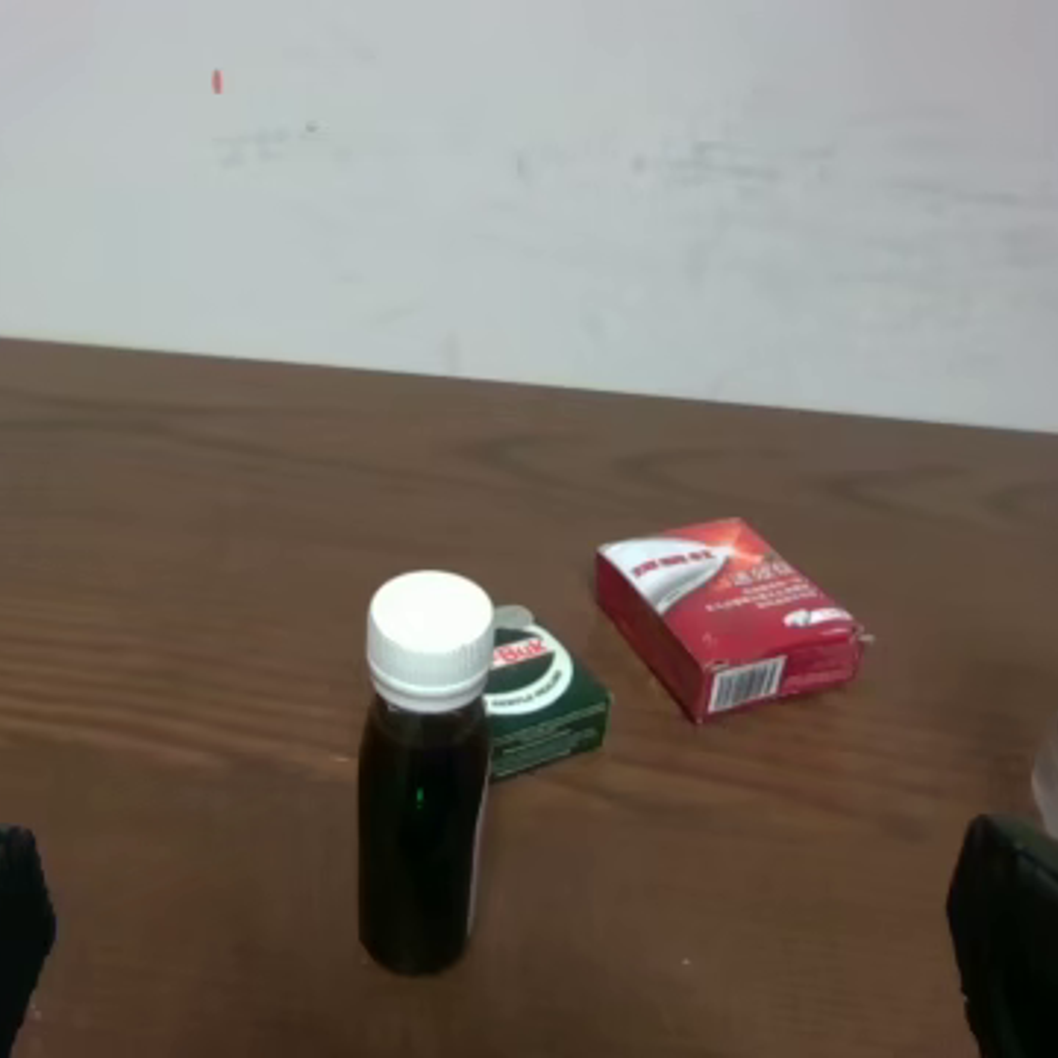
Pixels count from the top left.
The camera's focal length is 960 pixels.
In the robot's view, is the small dark bottle @ <427, 621> narrower than 0.58 inches? Return a boolean.
Answer:
False
To place the red box @ <747, 642> at the small dark bottle @ <427, 621>, which direction across the image would it travel, left or right?
Answer:
Left
If a person carried the small dark bottle @ <427, 621> to the red box @ <747, 642>, would they be moving it farther from the camera or closer to the camera?
Answer:
Farther
If the green packet @ <545, 695> is the reference, is the small dark bottle @ <427, 621> farther from the camera or closer?
Answer:
Closer
When the red box @ <747, 642> is moved to the green packet @ <545, 695>, does it go right or left in the photo?
Answer:
Left
